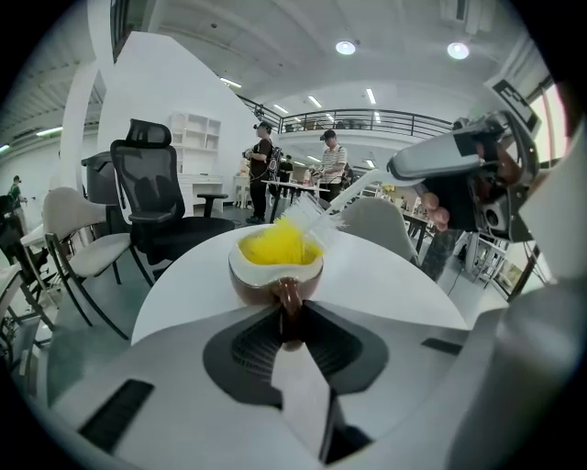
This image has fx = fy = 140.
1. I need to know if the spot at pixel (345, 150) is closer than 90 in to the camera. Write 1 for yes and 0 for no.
1
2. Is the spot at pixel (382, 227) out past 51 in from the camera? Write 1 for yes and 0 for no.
0
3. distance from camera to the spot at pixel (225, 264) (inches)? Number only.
8.0
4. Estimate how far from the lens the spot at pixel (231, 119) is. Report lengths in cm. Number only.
229.7
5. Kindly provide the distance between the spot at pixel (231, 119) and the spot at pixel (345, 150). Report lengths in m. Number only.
2.457
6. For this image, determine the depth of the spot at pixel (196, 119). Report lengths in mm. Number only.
1769
